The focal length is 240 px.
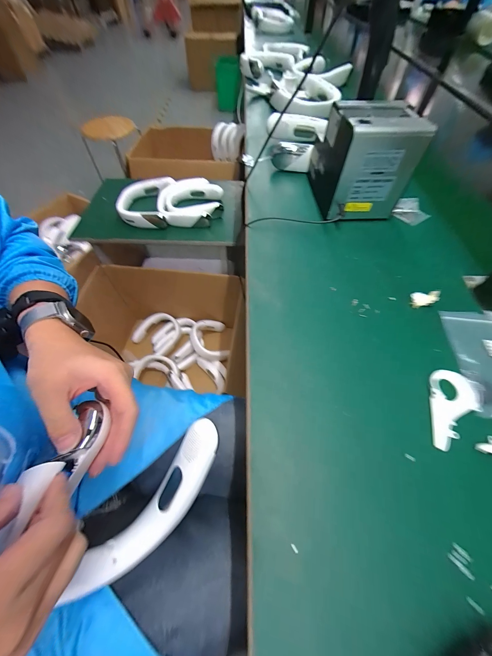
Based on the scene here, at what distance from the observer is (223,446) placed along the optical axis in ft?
1.168

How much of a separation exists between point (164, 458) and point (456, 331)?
18.36 inches

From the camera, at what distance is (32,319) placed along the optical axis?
0.849 feet

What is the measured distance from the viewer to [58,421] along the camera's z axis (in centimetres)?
20.4

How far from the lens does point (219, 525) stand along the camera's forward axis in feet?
1.102

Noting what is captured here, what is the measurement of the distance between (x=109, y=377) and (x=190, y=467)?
18.1 cm

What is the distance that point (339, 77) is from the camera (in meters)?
0.952

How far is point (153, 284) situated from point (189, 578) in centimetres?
92.1

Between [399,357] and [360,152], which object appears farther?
[360,152]

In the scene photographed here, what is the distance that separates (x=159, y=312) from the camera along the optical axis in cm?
117.3

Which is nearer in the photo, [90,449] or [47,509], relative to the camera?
[47,509]

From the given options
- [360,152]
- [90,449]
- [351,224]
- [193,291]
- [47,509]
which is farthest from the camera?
[193,291]

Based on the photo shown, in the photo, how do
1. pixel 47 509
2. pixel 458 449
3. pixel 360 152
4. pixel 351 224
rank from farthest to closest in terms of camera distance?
1. pixel 351 224
2. pixel 360 152
3. pixel 458 449
4. pixel 47 509

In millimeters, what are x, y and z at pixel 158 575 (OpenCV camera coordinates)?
(-107, 301, 294)

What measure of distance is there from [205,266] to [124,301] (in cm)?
47.6

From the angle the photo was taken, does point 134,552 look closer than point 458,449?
No

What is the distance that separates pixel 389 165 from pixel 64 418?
0.548m

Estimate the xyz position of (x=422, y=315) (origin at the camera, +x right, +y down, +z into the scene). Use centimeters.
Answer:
(25.6, -1.9, 35.2)

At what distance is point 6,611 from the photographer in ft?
0.434

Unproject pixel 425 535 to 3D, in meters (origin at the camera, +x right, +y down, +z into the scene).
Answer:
(0.175, 0.203, 0.238)

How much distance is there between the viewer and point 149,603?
277mm

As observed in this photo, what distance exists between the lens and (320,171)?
0.495 metres

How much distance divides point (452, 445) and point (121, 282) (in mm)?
1102
